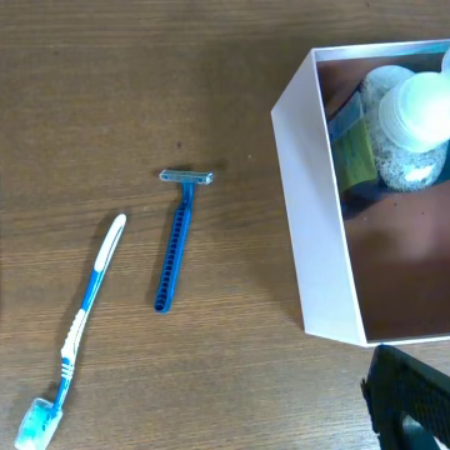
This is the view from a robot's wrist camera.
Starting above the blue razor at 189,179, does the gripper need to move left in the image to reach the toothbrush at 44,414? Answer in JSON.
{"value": "yes"}

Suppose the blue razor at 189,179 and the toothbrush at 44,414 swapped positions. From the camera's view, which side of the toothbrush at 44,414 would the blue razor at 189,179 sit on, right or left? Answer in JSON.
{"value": "left"}

